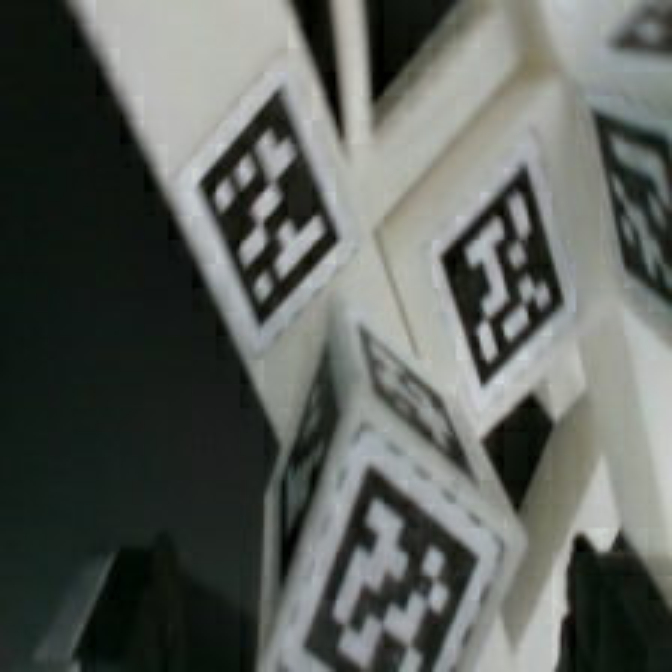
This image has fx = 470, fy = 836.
Give me the depth of the spot at pixel (133, 517). Report lengths in inches. Return JSON.
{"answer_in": 8.1}
Depth of the spot at pixel (571, 133) from the viewer in inches? Return JSON.
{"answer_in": 4.3}
Find out if the spot at pixel (79, 370) is farther than 3 inches from the camera
Return JSON.
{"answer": true}
Calculate the distance from the spot at pixel (331, 313) to the spot at pixel (241, 445). Report lengths in inches. Return JSON.
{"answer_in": 4.2}
Measure the spot at pixel (79, 370) to the spot at pixel (571, 133), straight line. Report lengths in inches. Return JSON.
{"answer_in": 7.1}
Next: the spot at pixel (124, 403) or the spot at pixel (331, 313), which is closer to the camera? Return JSON.
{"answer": "spot at pixel (331, 313)"}
Who's closer to the camera, the spot at pixel (241, 445) or the spot at pixel (460, 208)? Return JSON.
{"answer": "spot at pixel (460, 208)"}
Quick check: how far is the spot at pixel (133, 517) from the spot at pixel (460, 208) in inches? Return JSON.
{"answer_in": 6.4}
